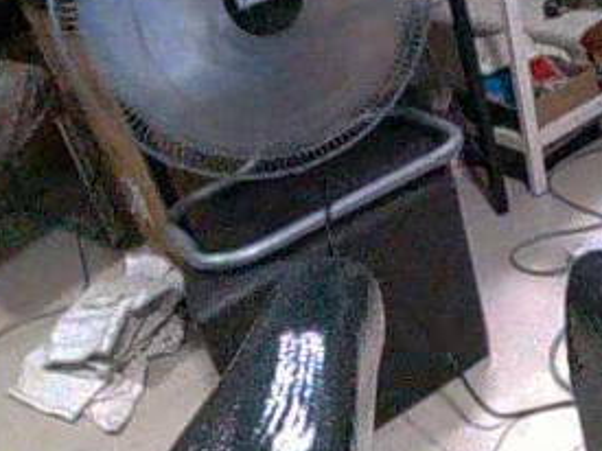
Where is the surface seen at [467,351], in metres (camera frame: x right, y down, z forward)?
(0.229, 0.173, 1.222)

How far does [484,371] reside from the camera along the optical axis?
1.220 meters

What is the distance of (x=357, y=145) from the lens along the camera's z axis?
1187 millimetres

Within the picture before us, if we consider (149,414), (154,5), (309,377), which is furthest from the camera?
(149,414)

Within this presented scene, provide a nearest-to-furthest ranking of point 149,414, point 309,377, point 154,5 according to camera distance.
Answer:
point 309,377, point 154,5, point 149,414

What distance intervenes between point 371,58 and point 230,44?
176 mm

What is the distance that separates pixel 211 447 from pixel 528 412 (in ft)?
3.708

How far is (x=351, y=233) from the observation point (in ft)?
3.488

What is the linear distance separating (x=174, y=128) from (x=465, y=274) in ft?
1.378

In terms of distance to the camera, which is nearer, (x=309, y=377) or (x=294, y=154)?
(x=309, y=377)

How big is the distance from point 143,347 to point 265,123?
52.2cm

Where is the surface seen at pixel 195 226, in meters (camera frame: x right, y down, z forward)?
(-0.128, 0.001, 1.133)

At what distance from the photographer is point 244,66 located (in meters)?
1.021

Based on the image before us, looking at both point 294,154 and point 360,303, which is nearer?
point 360,303

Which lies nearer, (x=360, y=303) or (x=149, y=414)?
(x=360, y=303)

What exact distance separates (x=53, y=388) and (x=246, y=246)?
539 mm

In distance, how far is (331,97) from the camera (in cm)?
107.9

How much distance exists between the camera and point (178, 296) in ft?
4.753

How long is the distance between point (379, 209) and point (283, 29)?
0.241 metres

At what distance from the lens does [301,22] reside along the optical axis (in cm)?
102.6

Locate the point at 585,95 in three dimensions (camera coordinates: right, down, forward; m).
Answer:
(0.501, -0.230, 1.538)

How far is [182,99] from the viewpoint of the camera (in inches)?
40.22

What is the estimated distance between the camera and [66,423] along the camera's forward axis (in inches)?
54.11
